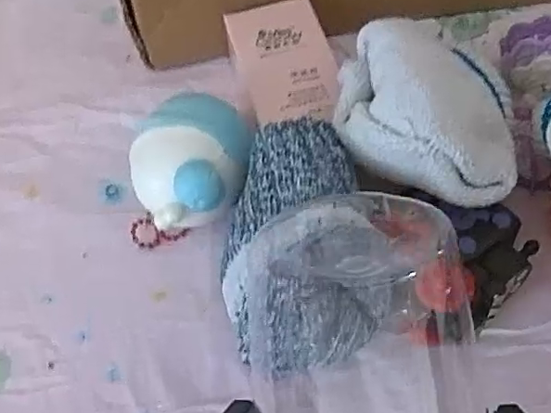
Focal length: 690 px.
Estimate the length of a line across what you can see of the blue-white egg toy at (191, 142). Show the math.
Real size: about 5.1 cm
Opposite edges: (172, 230), (203, 94)
Size in the image = sqrt((203 - 172)^2 + (230 - 94)^2) = 139 px
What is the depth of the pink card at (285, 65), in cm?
27.2
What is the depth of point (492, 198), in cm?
22.4
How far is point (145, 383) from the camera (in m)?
0.227
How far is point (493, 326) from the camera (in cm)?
24.3
